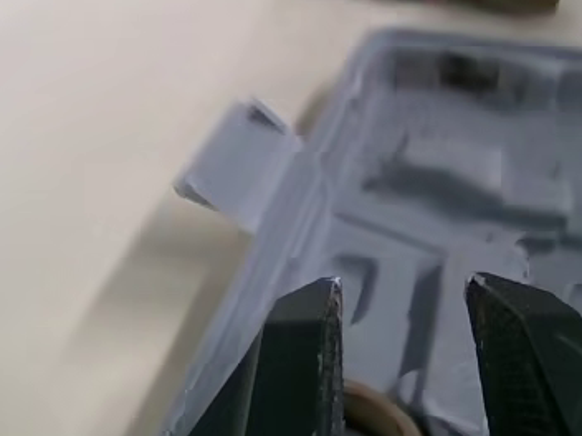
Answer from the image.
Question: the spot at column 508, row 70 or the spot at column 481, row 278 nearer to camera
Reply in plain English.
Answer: The spot at column 481, row 278 is closest.

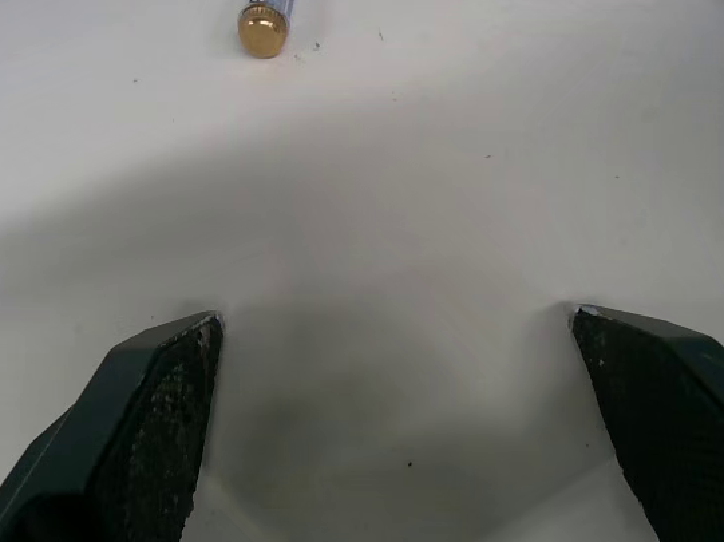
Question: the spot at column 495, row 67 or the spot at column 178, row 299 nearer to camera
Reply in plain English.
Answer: The spot at column 178, row 299 is closest.

